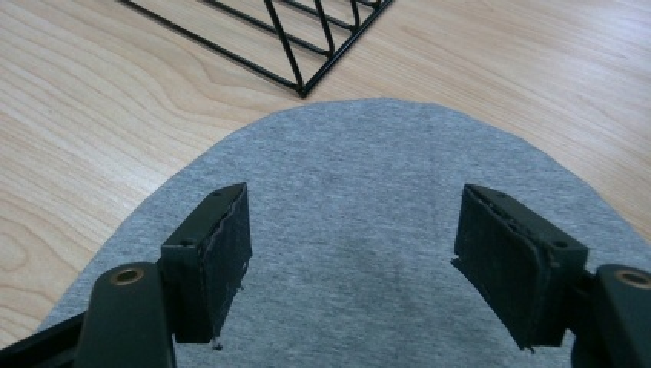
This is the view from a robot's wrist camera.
From the lens, the spot at pixel (228, 223) is about 8.0 centimeters away.
The spot at pixel (390, 62) appears at a camera distance of 20.3 centimeters.
In camera coordinates, the spot at pixel (280, 154) has a depth of 15.9 centimeters.
Relative to the camera, the spot at pixel (165, 293) sits at a depth of 6.2 centimeters.
